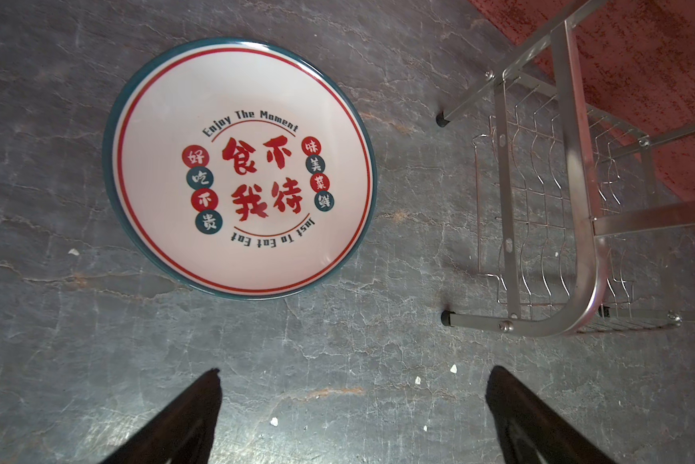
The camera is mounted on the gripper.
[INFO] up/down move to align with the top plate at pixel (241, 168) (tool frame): up: 1.1 inches
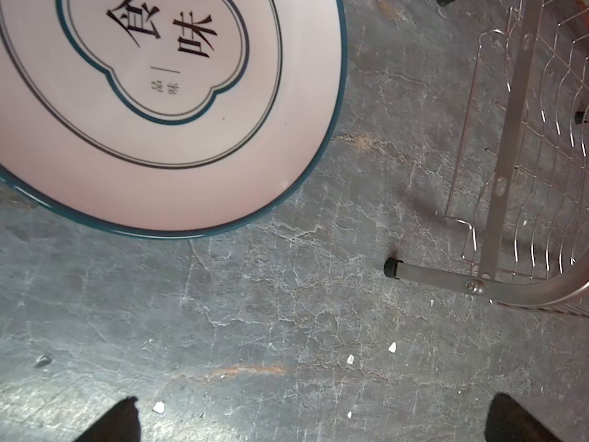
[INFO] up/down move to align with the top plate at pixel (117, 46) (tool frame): up: 3.1 inches
